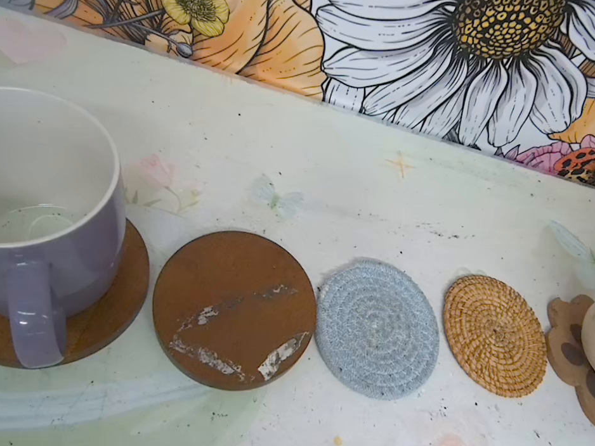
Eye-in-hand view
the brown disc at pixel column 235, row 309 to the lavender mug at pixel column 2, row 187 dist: 14 centimetres
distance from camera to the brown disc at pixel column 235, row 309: 29 centimetres
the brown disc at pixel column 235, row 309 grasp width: 11 centimetres
